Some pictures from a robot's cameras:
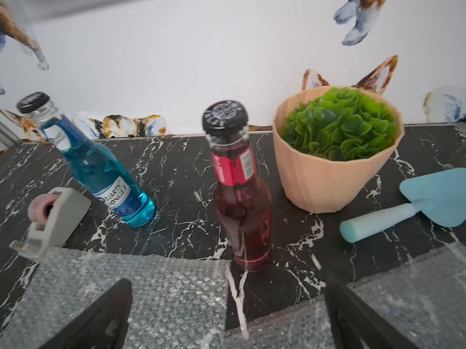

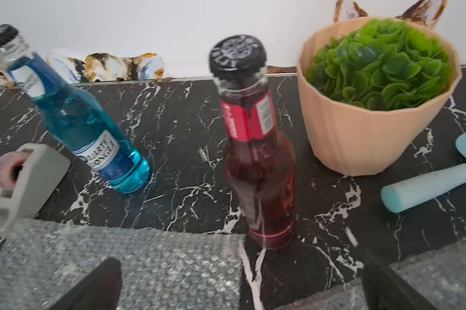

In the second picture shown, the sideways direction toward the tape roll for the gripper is left.
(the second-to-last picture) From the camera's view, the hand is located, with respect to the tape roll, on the right.
